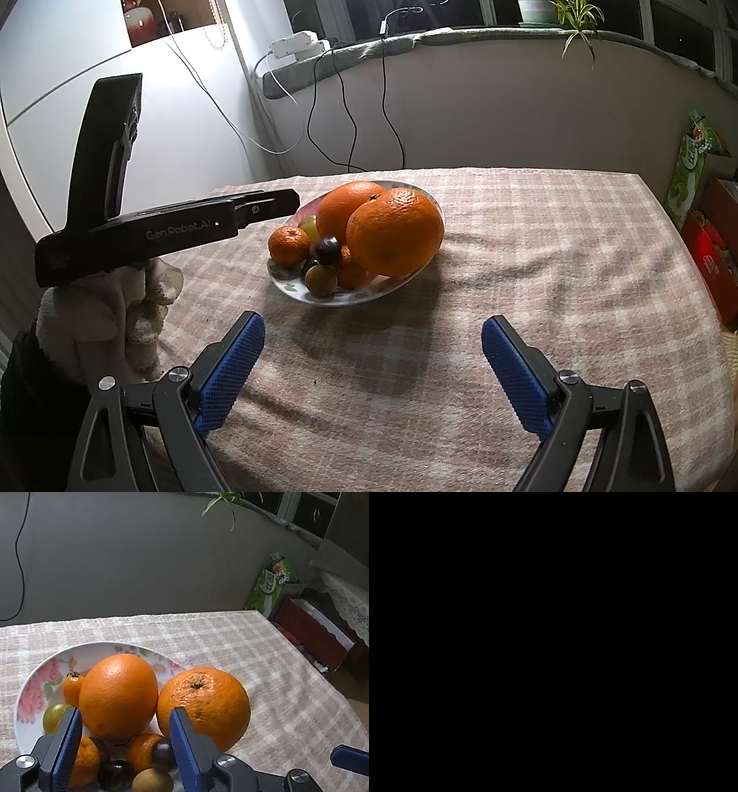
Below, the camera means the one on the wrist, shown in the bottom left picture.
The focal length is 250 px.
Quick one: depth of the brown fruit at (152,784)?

Approximately 14.9cm.

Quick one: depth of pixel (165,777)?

Approximately 15.5cm.

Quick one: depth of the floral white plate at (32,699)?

Approximately 17.8cm.

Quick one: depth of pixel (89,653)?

Approximately 24.2cm.

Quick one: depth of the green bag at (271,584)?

Approximately 89.4cm.

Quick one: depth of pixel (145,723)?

Approximately 18.6cm.

